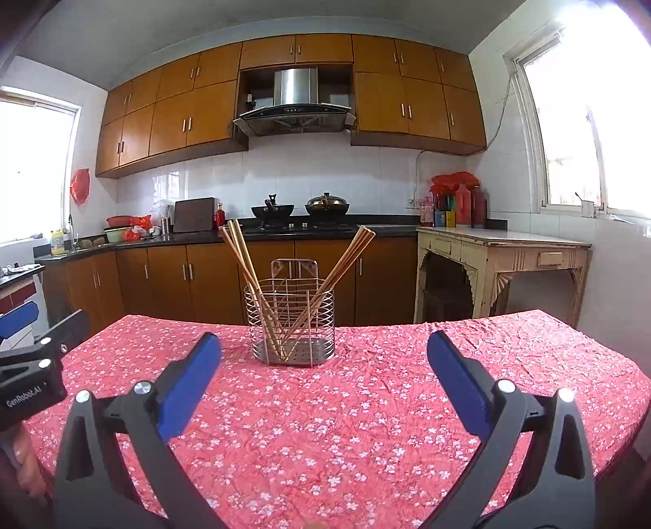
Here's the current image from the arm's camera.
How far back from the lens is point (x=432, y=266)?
Around 145.9 centimeters.
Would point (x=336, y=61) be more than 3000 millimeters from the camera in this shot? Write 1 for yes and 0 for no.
0
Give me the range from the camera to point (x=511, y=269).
Around 74.4 centimeters.
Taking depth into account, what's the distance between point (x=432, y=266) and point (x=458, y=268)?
Around 25.7 centimeters.
